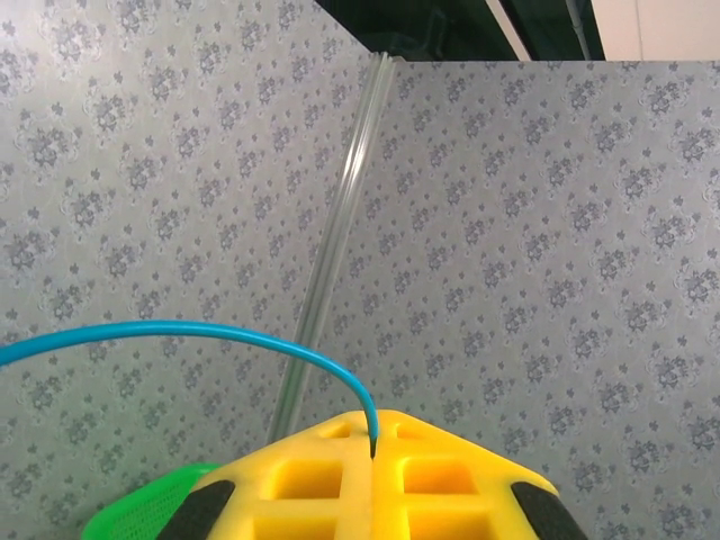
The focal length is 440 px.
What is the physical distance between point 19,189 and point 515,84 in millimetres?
767

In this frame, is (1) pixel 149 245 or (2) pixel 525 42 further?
(2) pixel 525 42

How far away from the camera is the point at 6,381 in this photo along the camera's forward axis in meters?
0.557

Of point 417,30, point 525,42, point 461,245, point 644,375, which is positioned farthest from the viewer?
point 417,30

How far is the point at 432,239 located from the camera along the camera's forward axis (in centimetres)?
85.5

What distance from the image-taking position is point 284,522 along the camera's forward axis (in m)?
0.059

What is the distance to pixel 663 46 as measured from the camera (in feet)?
8.005

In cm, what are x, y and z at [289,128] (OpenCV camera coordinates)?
(-14.0, -26.2, 81.5)

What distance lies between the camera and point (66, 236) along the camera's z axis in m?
0.569

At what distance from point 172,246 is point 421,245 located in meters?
0.448

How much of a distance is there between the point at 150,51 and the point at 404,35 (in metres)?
3.533

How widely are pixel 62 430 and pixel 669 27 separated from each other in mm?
3081

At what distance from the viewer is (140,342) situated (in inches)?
27.18

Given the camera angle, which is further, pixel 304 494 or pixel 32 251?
pixel 32 251

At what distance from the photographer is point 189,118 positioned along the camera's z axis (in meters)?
0.658

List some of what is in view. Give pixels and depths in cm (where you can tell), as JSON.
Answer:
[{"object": "blue cable", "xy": [225, 332]}, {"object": "patterned wall", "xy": [540, 225], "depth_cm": 74.3}]

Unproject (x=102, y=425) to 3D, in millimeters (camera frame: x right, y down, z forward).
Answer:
(-406, 240, 675)

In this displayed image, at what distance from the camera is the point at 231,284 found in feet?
2.637
